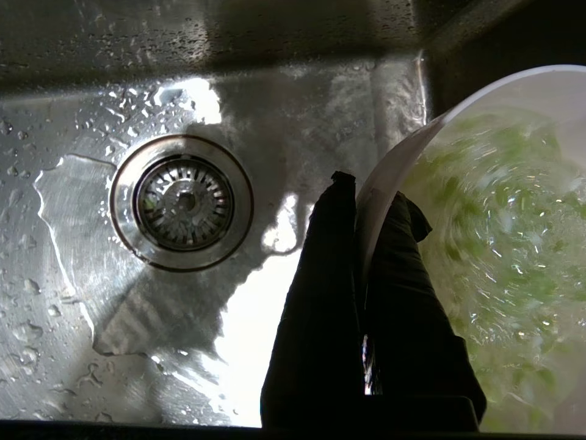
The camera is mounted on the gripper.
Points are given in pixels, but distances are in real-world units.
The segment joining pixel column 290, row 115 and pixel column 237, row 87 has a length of 5.2 centimetres.
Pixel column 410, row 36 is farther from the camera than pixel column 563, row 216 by 17.4 centimetres.
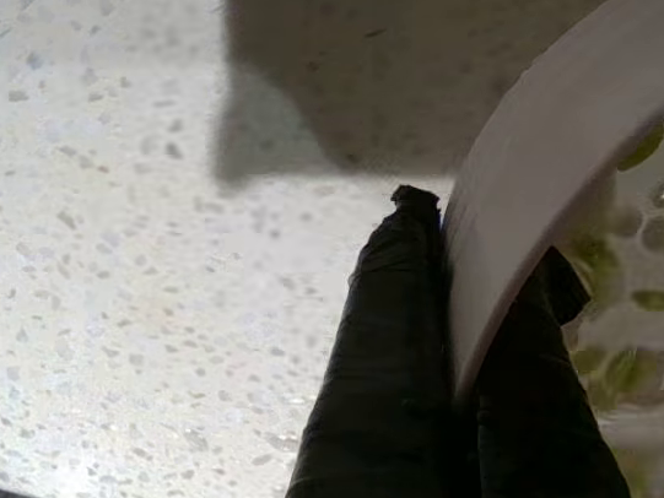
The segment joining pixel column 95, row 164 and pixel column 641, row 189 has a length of 11.4 centimetres.
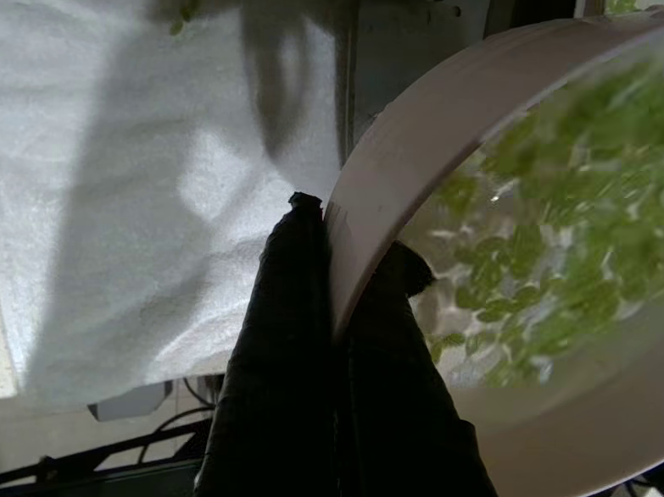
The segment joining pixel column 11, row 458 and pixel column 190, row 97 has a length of 161.0 centimetres.
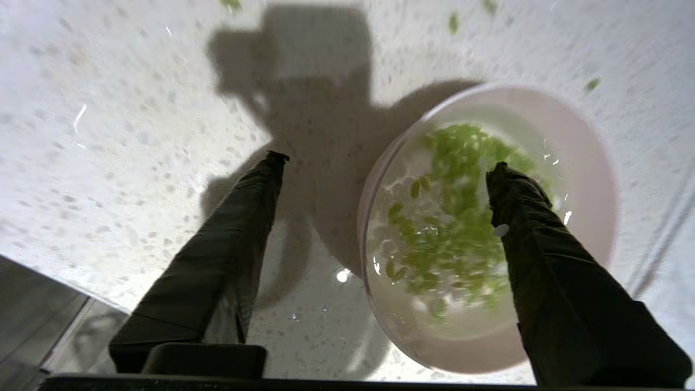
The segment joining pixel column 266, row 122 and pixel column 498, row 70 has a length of 14.0 centimetres.
